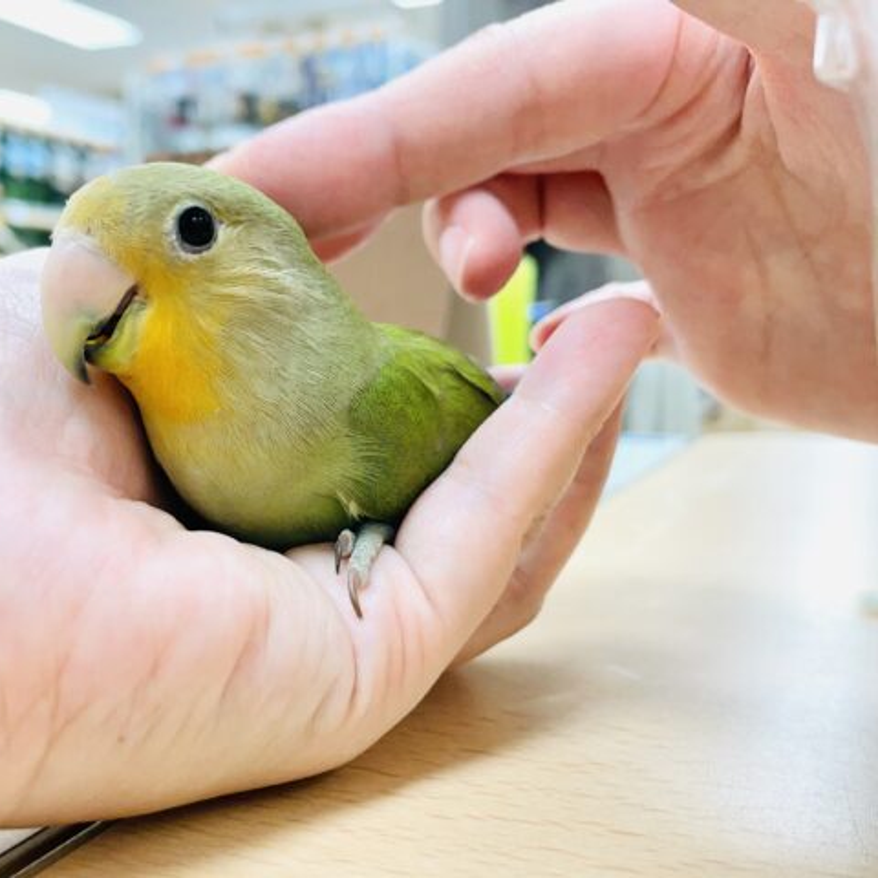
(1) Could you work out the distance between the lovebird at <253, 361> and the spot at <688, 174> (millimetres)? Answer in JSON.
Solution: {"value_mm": 103}
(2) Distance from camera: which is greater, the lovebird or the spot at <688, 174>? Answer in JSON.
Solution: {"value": "spot at <688, 174>"}
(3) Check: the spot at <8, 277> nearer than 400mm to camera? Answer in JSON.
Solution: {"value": true}
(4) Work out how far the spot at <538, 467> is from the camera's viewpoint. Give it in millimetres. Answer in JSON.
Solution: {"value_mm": 240}
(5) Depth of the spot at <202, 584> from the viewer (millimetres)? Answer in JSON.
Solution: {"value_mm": 216}
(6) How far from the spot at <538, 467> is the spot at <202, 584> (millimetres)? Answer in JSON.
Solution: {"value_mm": 58}
